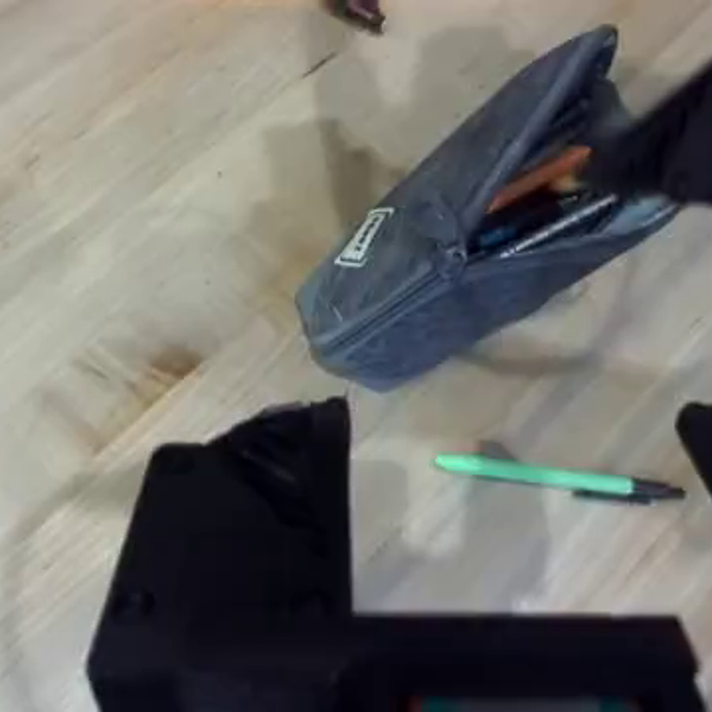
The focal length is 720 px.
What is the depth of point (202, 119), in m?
0.418
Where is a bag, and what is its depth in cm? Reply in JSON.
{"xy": [408, 295], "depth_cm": 32.8}
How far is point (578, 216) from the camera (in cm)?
40.7
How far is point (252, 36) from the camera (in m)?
0.435
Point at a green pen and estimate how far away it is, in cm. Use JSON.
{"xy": [598, 485], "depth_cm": 40.3}
